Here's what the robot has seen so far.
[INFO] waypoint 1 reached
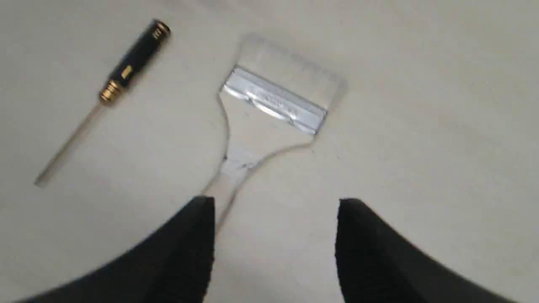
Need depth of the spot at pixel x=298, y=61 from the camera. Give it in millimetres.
353 mm
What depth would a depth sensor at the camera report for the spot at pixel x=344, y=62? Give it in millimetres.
357 mm
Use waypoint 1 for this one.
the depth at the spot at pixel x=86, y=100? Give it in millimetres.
324 mm
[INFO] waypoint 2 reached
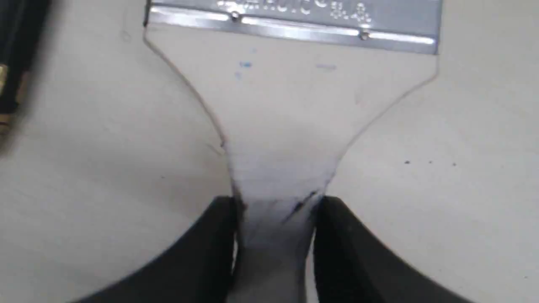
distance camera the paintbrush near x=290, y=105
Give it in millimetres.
106 mm
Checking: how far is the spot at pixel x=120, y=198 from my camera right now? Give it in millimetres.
164 mm
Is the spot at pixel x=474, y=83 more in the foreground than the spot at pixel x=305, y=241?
no
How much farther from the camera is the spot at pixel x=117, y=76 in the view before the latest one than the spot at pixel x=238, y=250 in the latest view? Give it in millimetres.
213 mm
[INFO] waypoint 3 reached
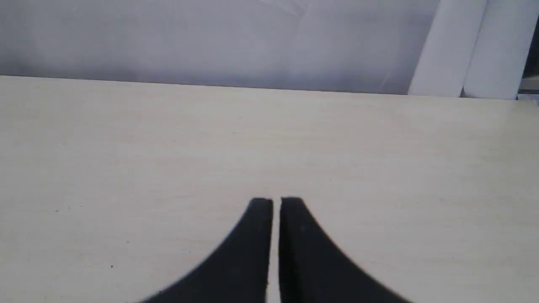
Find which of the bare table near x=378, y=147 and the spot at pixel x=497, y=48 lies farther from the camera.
the spot at pixel x=497, y=48
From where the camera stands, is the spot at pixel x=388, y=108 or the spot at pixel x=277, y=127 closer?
the spot at pixel x=277, y=127
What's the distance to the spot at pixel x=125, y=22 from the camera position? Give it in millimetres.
661 mm
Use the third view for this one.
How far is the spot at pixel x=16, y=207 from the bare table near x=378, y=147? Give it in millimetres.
444 mm
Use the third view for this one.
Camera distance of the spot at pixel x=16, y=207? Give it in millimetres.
384 mm
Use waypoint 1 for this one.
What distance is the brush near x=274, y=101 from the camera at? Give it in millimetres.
339 mm
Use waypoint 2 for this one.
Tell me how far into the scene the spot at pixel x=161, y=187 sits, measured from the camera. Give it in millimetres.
166 mm
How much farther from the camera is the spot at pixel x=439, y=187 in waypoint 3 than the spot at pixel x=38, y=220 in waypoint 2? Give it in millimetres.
303 mm
